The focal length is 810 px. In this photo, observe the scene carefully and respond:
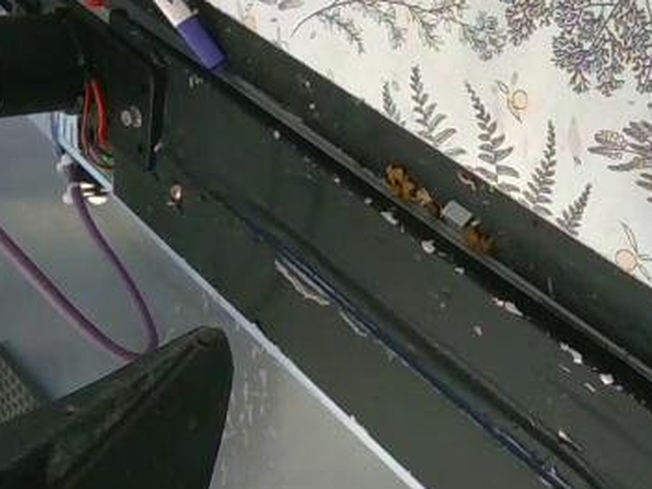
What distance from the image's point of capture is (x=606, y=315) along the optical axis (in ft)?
1.02

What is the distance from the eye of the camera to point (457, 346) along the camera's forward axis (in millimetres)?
359

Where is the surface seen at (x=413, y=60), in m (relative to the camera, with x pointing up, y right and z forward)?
(0.078, 0.038, 0.339)

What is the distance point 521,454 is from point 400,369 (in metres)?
0.07

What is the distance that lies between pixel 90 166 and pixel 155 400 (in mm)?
517

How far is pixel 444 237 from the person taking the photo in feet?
1.21

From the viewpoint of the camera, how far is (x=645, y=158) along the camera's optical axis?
0.27m

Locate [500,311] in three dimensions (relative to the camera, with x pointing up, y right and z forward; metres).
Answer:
(-0.028, 0.074, 0.333)

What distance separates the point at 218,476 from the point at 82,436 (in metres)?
0.49

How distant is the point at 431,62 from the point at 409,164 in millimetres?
62

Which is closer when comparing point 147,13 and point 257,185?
point 257,185

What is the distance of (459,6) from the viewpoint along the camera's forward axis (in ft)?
1.03

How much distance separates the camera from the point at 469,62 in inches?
12.46

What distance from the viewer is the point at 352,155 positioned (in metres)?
0.41

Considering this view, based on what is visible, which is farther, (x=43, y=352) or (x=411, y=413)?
(x=43, y=352)

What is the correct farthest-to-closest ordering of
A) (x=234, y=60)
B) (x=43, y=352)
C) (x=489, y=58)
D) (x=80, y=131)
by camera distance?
(x=43, y=352), (x=80, y=131), (x=234, y=60), (x=489, y=58)

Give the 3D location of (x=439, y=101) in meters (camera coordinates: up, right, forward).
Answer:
(0.060, 0.048, 0.334)

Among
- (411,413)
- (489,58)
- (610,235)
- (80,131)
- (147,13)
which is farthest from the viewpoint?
(80,131)

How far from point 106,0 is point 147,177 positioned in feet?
0.37

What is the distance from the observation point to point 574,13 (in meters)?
0.27

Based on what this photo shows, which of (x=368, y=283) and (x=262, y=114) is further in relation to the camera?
(x=262, y=114)

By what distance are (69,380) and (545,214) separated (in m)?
0.56

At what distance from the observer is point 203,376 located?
14.0 cm
